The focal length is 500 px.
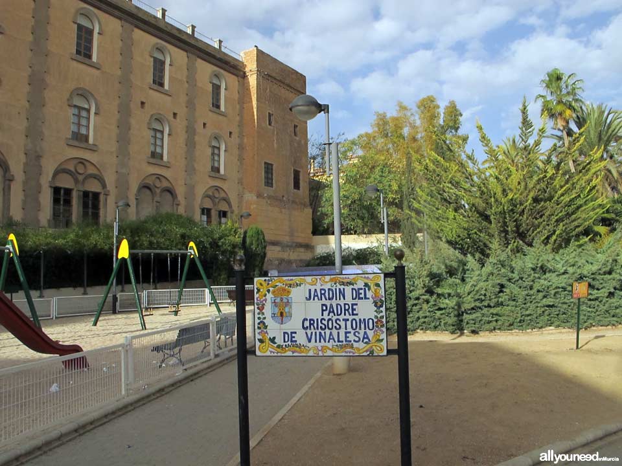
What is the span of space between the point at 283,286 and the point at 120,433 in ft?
10.7

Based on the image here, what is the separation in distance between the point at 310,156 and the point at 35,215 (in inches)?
1371

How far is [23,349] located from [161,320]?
7.24 meters

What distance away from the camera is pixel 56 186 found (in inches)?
981

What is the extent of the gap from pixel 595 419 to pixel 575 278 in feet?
30.8

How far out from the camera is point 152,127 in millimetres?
29969

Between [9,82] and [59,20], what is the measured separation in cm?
458

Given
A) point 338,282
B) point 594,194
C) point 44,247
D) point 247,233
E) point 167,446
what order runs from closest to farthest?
point 338,282
point 167,446
point 594,194
point 44,247
point 247,233

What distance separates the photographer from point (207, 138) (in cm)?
3378

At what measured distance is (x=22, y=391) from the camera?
5.61m

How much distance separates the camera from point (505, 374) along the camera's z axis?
8.59 metres

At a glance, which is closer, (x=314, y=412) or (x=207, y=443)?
(x=207, y=443)

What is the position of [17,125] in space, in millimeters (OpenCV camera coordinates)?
(-13672, -4990, 23219)

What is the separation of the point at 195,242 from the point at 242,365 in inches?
979

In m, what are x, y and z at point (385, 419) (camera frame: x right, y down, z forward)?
(0.94, 2.38, 6.34)

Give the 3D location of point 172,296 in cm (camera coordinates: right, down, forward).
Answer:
(-691, 317, 2481)

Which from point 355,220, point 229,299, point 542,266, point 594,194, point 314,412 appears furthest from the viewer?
point 355,220

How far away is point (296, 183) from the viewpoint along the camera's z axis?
42.5 meters

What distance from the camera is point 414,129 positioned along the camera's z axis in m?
46.7

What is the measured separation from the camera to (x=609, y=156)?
104 ft

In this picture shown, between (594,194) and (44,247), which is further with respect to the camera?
(44,247)

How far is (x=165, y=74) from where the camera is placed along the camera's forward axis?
31.2 meters

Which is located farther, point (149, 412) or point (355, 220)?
point (355, 220)
